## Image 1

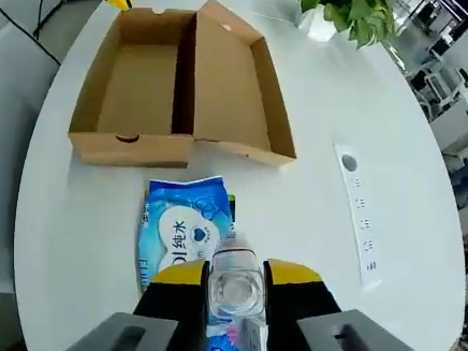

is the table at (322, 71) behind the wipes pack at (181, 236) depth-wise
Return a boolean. true
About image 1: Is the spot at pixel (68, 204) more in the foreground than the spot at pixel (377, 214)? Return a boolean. true
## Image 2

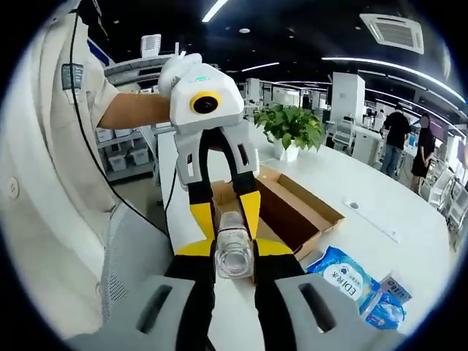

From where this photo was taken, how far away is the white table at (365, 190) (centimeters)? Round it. 52 cm
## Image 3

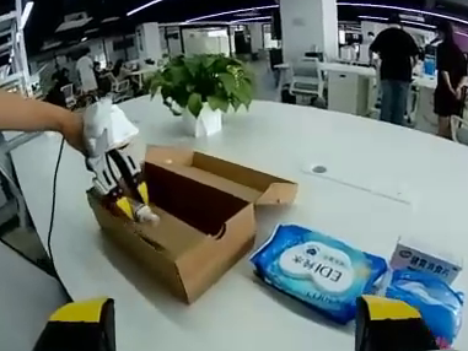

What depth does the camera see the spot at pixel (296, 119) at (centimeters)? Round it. 103 cm
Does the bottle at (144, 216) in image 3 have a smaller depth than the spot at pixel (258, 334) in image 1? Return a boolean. false
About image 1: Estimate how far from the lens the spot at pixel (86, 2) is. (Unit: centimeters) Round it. 146 cm
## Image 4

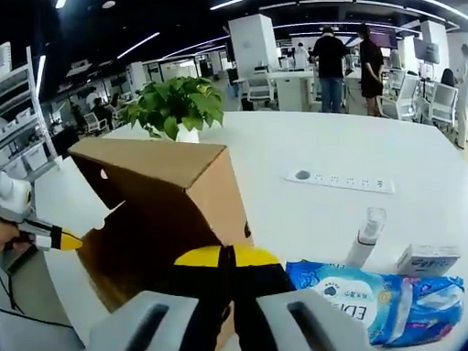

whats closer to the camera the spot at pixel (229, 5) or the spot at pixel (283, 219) the spot at pixel (283, 219)
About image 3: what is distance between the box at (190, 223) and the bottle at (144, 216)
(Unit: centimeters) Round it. 10 cm
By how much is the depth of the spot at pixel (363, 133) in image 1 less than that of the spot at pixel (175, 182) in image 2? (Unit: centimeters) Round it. 15 cm
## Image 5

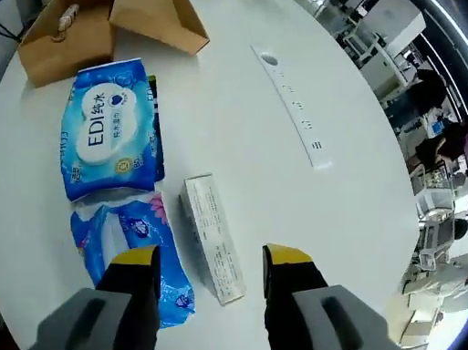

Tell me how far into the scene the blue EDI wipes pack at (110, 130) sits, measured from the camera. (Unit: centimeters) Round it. 17 cm
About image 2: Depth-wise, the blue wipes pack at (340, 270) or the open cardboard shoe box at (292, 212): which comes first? the blue wipes pack
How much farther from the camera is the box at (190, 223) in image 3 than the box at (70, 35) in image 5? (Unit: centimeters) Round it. 36 cm
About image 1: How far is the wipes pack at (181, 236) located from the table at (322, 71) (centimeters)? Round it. 52 cm
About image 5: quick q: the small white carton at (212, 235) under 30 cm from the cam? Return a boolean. true
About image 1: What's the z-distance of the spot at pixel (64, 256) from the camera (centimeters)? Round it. 23 cm
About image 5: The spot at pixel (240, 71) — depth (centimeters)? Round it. 32 cm
